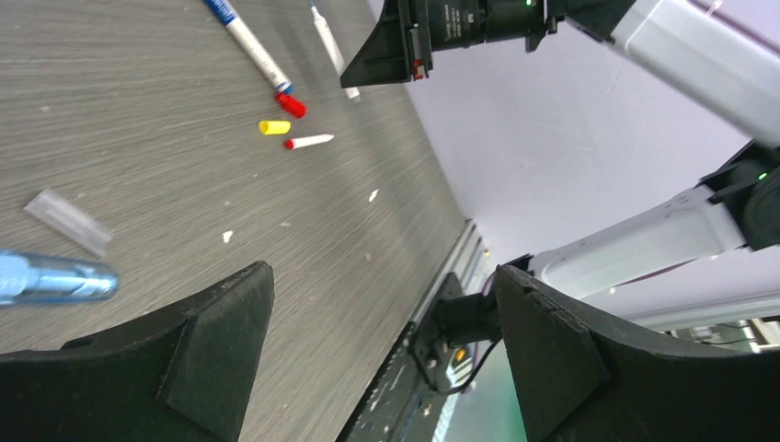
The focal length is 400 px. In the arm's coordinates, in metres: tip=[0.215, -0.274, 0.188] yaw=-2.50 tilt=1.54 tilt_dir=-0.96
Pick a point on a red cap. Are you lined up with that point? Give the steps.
Red cap: pixel (293, 106)
Going straight down, the gripper lands at: (145, 358)
Error right in the picture ≈ 0.040 m
Error up in the picture ≈ 0.264 m
Picture right, in the arm's axes = (cos(yaw), sin(yaw)) = (cos(-2.50), sin(-2.50)) = (-0.801, -0.598)
Picture up, in the arm's axes = (-sin(yaw), cos(yaw)) = (0.598, -0.801)
Move = error right × picture right + error up × picture up = 0.040 × (-0.801, -0.598) + 0.264 × (0.598, -0.801) = (0.126, -0.235) m
Target = tip + move = (0.215, -0.274) + (0.126, -0.235) = (0.341, -0.509) m
Distance to move = √(0.126² + (-0.235)²) = 0.267 m
Lined up (within 0.02 m)? 0.267 ≥ 0.02, so no
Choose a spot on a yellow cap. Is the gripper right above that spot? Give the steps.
Yellow cap: pixel (271, 128)
Going straight down, the gripper lands at: (145, 358)
Error right in the picture ≈ 0.027 m
Error up in the picture ≈ 0.220 m
Picture right, in the arm's axes = (cos(yaw), sin(yaw)) = (cos(-2.50), sin(-2.50)) = (-0.801, -0.598)
Picture up, in the arm's axes = (-sin(yaw), cos(yaw)) = (0.598, -0.801)
Move = error right × picture right + error up × picture up = 0.027 × (-0.801, -0.598) + 0.220 × (0.598, -0.801) = (0.110, -0.192) m
Target = tip + move = (0.215, -0.274) + (0.110, -0.192) = (0.325, -0.466) m
Distance to move = √(0.110² + (-0.192)²) = 0.221 m
Lined up (within 0.02 m)? 0.221 ≥ 0.02, so no
